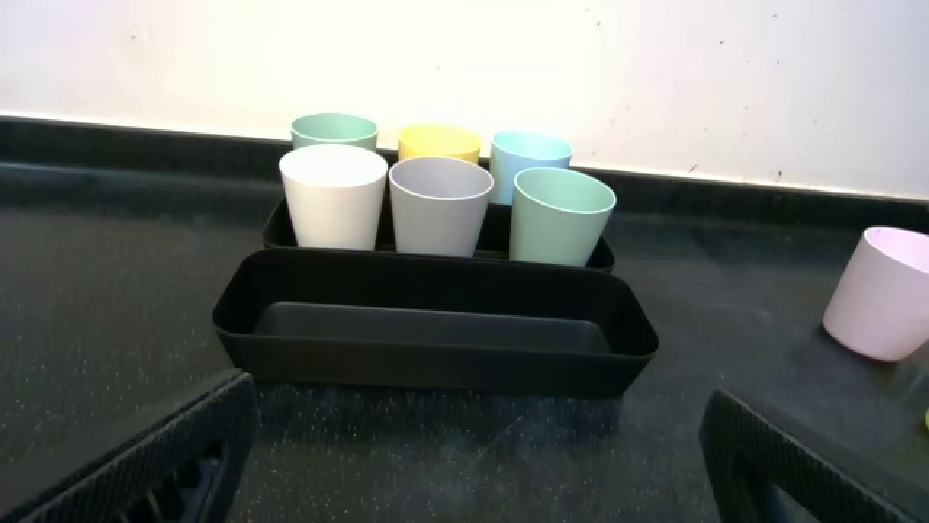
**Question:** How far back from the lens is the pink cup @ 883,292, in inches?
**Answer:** about 13.8 inches

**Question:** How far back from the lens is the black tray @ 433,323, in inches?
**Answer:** about 13.2 inches

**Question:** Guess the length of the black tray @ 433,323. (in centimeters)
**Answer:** about 26.4 centimeters

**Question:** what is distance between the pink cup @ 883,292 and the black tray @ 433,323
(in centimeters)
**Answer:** about 33.7 centimeters

